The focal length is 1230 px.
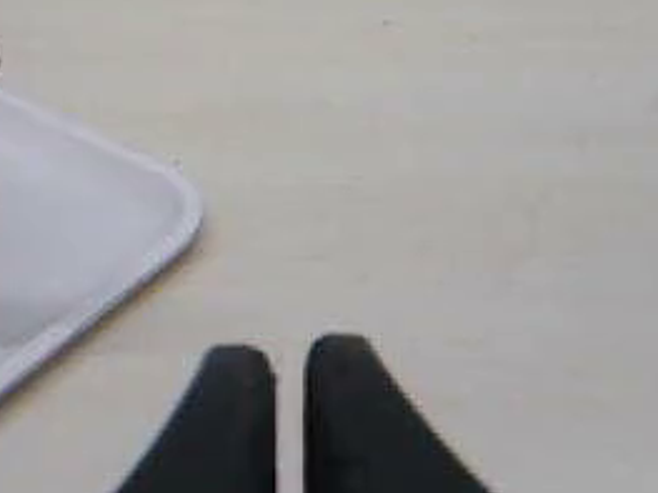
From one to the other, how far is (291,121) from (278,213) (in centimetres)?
6.0

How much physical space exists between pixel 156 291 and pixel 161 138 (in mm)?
89

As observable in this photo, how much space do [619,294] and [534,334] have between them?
36 millimetres

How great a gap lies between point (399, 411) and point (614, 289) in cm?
32.5

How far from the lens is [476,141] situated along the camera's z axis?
18.81 inches

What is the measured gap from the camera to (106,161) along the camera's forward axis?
44.7 cm

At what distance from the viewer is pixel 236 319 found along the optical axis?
0.393 metres

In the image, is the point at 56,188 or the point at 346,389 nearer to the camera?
the point at 346,389

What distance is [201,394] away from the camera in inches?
4.09

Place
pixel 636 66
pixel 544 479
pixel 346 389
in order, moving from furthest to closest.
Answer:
1. pixel 636 66
2. pixel 544 479
3. pixel 346 389

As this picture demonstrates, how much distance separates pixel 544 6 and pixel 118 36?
0.636 feet

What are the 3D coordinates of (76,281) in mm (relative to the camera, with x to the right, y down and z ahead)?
(-83, 12, 401)

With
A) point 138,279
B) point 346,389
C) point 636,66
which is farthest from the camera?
point 636,66

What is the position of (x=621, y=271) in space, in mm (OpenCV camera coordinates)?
(97, 8, 421)

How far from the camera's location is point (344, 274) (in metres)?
0.413

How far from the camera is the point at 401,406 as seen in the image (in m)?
0.102

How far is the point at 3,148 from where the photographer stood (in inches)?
17.97

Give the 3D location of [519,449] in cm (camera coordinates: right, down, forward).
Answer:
(5.3, 5.7, 35.9)

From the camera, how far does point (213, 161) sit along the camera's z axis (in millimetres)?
459

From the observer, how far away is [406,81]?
0.510 m

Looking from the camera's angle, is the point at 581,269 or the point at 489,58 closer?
the point at 581,269

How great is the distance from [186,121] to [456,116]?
107mm
